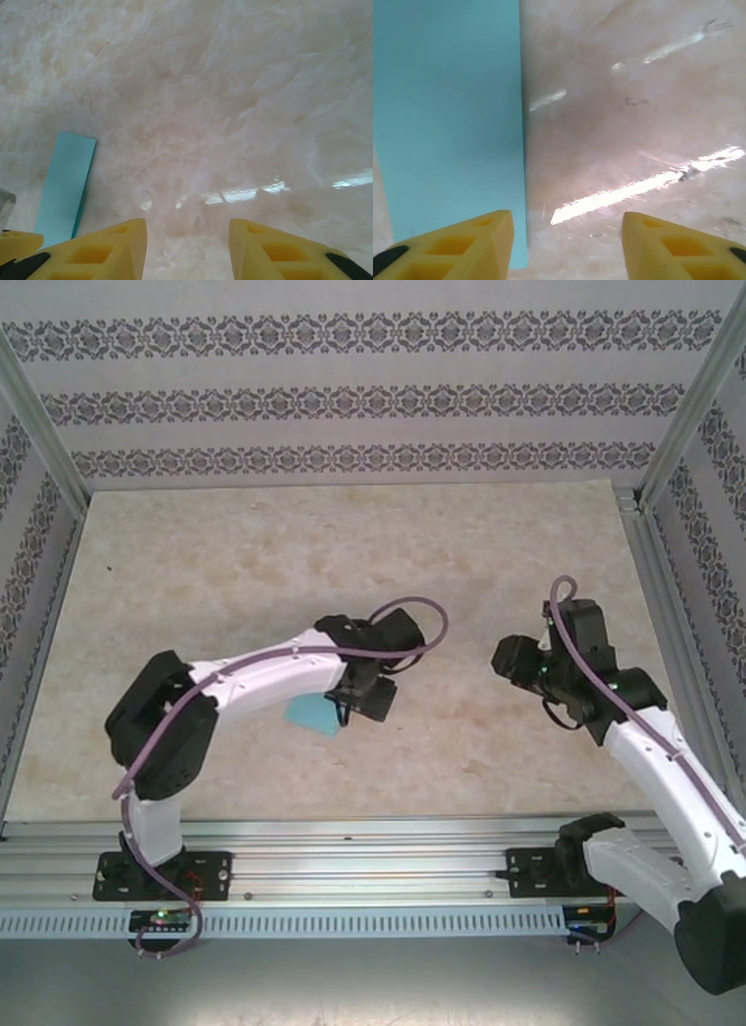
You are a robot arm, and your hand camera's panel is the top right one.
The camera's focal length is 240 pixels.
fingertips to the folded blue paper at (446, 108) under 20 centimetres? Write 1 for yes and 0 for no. 1
